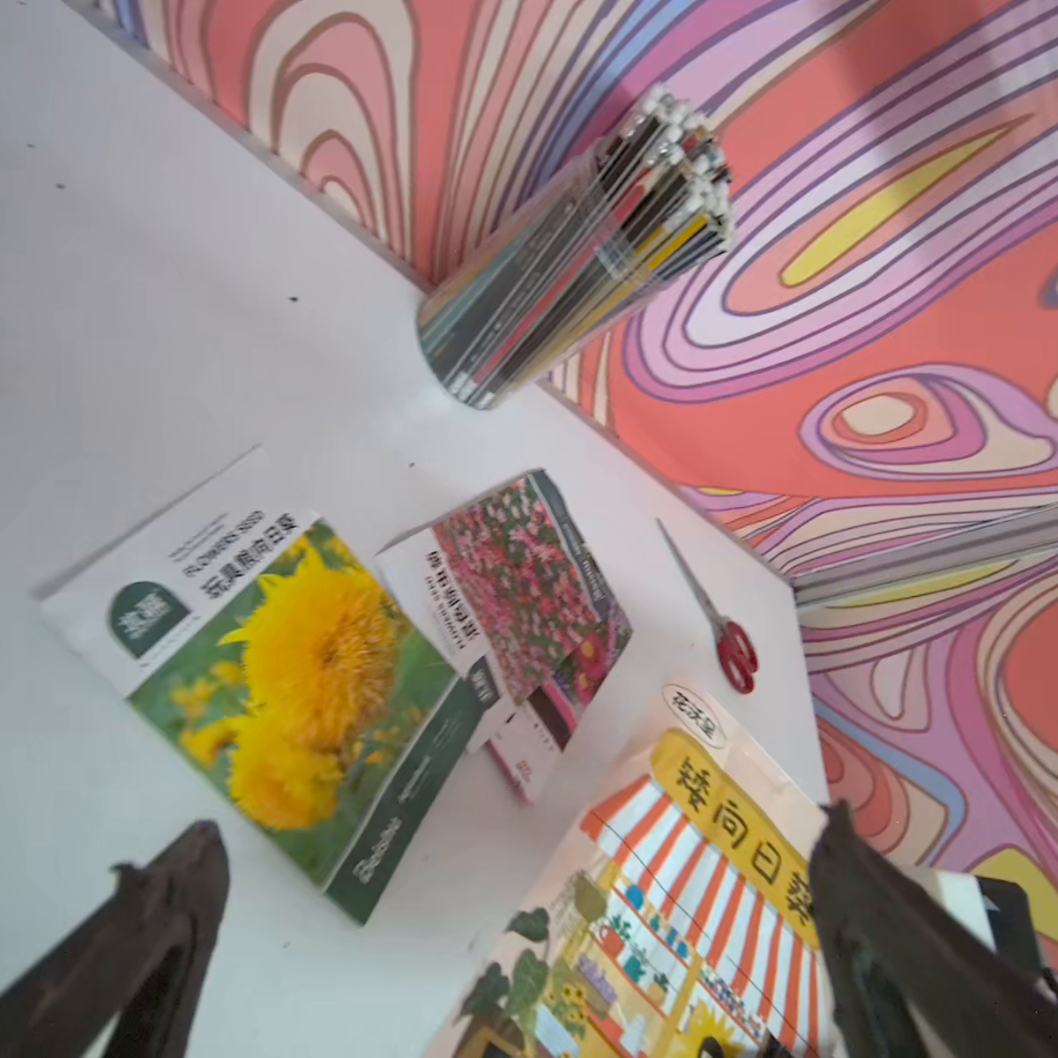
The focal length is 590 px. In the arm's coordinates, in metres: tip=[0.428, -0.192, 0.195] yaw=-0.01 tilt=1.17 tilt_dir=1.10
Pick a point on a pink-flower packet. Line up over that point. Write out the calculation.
Pink-flower packet: pixel (529, 595)
Where the gripper would land: (127, 861)
Error right in the picture ≈ 0.197 m
Error up in the picture ≈ 0.144 m
Picture right, in the arm's axes = (cos(yaw), sin(yaw)) = (cos(-0.01), sin(-0.01)) = (1.000, -0.010)
Picture up, in the arm's axes = (-sin(yaw), cos(yaw)) = (0.010, 1.000)
Move = error right × picture right + error up × picture up = 0.197 × (1.000, -0.010) + 0.144 × (0.010, 1.000) = (0.198, 0.142) m
Target = tip + move = (0.428, -0.192) + (0.198, 0.142) = (0.626, -0.050) m
Length of the move = √(0.198² + 0.142²) = 0.244 m
Lined up before moving (within 0.02 m)? 0.244 ≥ 0.02, so no
